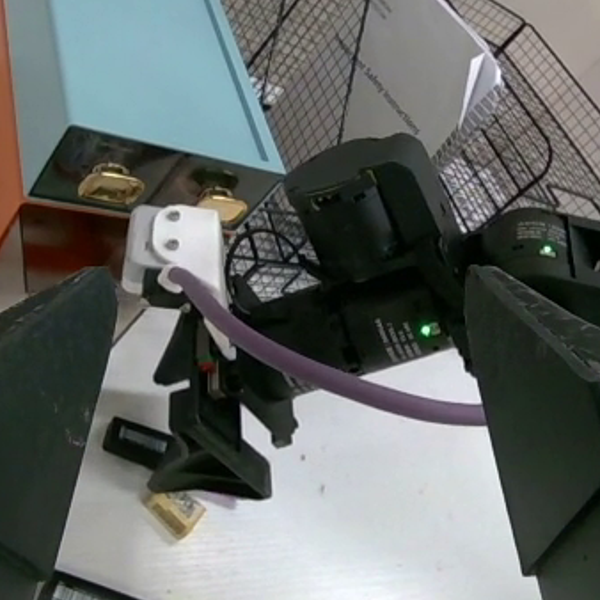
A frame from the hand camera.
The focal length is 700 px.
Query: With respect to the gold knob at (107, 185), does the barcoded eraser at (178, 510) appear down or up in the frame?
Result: Down
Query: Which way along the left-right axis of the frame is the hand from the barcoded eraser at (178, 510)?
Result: Right
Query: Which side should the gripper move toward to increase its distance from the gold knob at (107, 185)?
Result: Right
